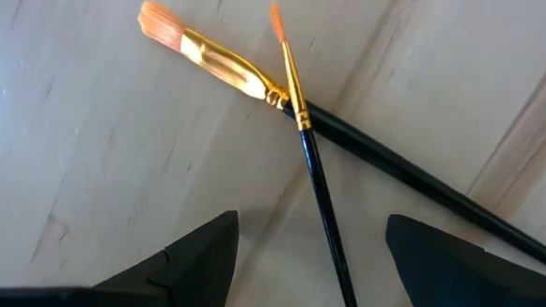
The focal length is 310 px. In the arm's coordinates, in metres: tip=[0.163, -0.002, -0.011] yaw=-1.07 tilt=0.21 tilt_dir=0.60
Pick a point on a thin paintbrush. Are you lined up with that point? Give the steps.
Thin paintbrush: pixel (298, 102)
Spot straight below the gripper: (315, 224)
Gap right in the image ≈ -0.006 m
Gap up in the image ≈ 0.042 m
Image right, in the arm's axes = (cos(yaw), sin(yaw)) = (cos(-1.07), sin(-1.07)) = (0.480, -0.877)
Image up, in the arm's axes = (-sin(yaw), cos(yaw)) = (0.877, 0.480)
Move = gap right · image right + gap up · image up = -0.006 · (0.480, -0.877) + 0.042 · (0.877, 0.480) = (0.034, 0.025) m
Goal = tip + move = (0.163, -0.002) + (0.034, 0.025) = (0.197, 0.023) m
Distance to move = √(0.034² + 0.025²) = 0.042 m
Lined up (within 0.02 m)? 0.042 ≥ 0.02, so no
